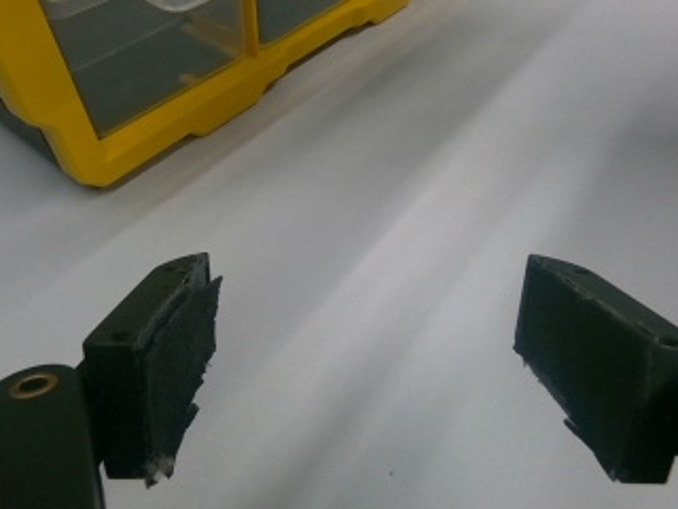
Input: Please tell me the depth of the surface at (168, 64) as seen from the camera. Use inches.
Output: 9.7 inches.
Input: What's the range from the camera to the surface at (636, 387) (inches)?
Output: 2.8 inches.
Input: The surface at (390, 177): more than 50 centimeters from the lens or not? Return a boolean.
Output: False
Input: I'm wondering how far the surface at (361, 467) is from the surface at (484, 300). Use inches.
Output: 3.9 inches.
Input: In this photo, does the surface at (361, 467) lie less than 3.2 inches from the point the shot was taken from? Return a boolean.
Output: False
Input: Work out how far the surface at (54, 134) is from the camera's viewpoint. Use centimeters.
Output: 20.8 centimeters.
